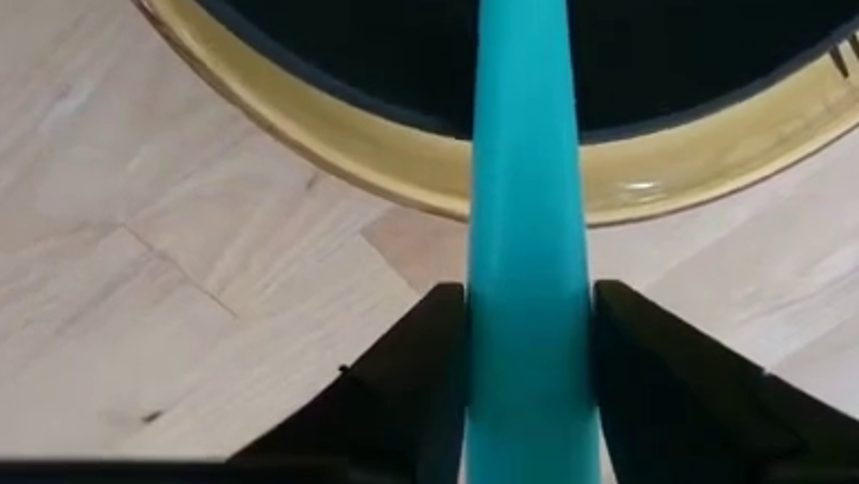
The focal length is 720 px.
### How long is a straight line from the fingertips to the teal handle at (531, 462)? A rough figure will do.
About 3 cm straight-line.

